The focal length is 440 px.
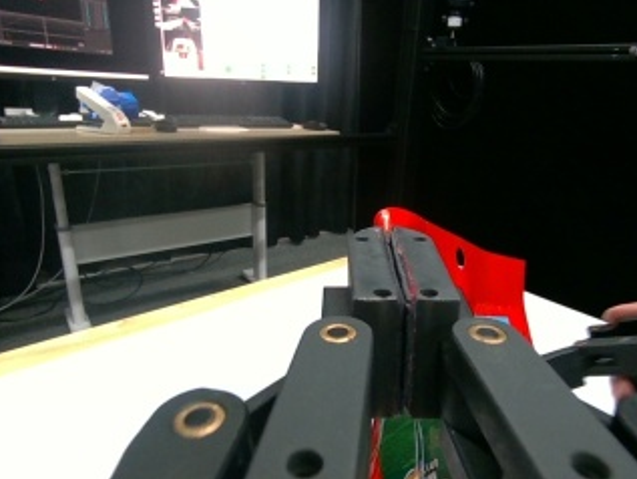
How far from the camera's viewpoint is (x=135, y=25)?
1.473 metres

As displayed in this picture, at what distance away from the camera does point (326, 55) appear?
1917mm

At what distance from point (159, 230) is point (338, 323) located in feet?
5.947

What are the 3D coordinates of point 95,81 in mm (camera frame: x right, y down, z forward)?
(-747, -531, 1494)

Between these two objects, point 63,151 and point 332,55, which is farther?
point 332,55

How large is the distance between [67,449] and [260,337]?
199mm

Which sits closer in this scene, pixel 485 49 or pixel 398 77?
pixel 485 49

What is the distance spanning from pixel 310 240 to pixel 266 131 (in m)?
1.227

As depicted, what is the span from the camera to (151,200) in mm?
1770

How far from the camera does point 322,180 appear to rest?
243.3 centimetres

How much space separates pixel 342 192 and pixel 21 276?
1.577m

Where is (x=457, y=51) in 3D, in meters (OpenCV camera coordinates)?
(0.425, -0.575, 1.302)

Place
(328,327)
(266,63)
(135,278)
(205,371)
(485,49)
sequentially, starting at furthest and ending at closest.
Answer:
(135,278) > (266,63) > (485,49) > (205,371) > (328,327)

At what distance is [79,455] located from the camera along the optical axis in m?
0.323

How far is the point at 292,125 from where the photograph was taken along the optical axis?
5.257 ft

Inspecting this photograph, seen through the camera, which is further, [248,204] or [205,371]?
[248,204]

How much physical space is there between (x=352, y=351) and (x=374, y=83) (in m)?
1.738

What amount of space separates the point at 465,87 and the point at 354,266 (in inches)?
56.96

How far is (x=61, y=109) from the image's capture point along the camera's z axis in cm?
138.3

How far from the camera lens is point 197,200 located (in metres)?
1.881

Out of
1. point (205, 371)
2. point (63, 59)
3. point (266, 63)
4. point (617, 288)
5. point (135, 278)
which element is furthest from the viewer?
point (135, 278)

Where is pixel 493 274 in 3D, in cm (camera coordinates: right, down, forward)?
(8.1, 1.6, 19.6)

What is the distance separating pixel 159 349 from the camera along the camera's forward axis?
1.465 feet
